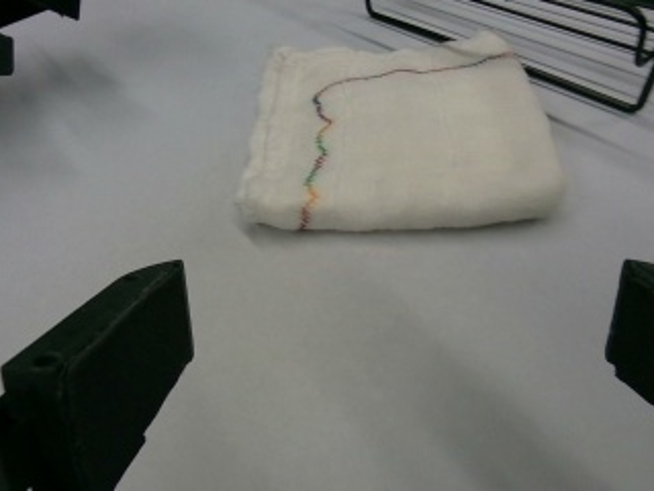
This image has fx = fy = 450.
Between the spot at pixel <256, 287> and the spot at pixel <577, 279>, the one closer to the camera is the spot at pixel <577, 279>.
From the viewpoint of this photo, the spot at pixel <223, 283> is 8 inches away.
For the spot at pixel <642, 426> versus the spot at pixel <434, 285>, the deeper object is the spot at pixel <434, 285>.
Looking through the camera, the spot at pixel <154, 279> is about 3 inches away.
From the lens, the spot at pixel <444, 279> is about 7 inches away.
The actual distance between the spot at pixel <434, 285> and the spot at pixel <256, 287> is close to 3 inches.
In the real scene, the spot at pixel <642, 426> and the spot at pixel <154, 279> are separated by 6 inches, point to point.
